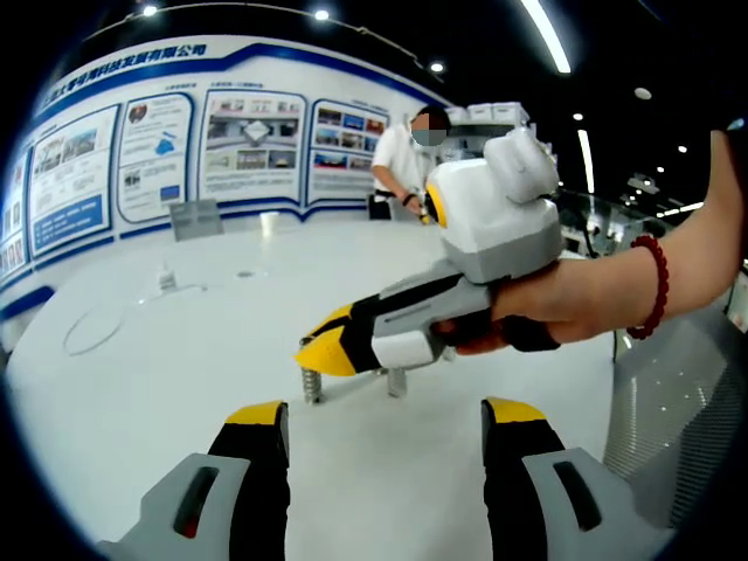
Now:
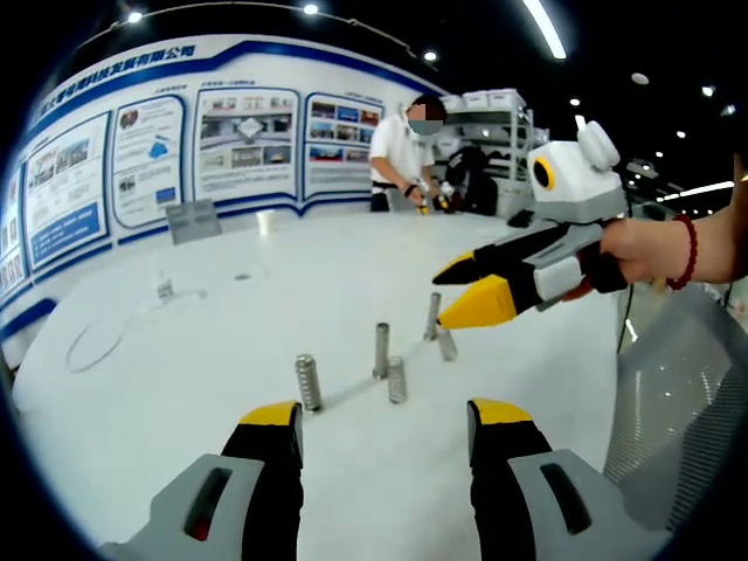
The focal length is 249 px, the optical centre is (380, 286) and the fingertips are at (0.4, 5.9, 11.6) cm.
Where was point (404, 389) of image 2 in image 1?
[403, 384]
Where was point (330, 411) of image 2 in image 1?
[329, 403]
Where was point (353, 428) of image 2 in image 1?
[352, 421]
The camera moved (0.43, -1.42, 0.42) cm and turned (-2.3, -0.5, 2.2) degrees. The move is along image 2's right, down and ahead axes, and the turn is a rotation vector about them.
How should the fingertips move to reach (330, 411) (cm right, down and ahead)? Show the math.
In image 1: (329, 403)
Lens distortion: too large to triangulate
Estimated depth ≈ 18.9 cm
Right of the camera ≈ -4.3 cm
Down from the camera ≈ 10.6 cm
From the fingertips = (right, down, depth) − fingertips = (-4.3, 10.6, 18.9) − (0.4, 5.9, 11.6) = (-4.7, 4.7, 7.3) cm
Between the fingers? no
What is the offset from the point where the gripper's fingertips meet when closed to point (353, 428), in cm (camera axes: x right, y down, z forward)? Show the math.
In image 1: (352, 421)
Lens distortion: too large to triangulate
Estimated depth ≈ 17.5 cm
Right of the camera ≈ -2.2 cm
Down from the camera ≈ 11.3 cm
From the fingertips = (right, down, depth) − fingertips = (-2.2, 11.3, 17.5) − (0.4, 5.9, 11.6) = (-2.6, 5.4, 5.9) cm
Between the fingers? no
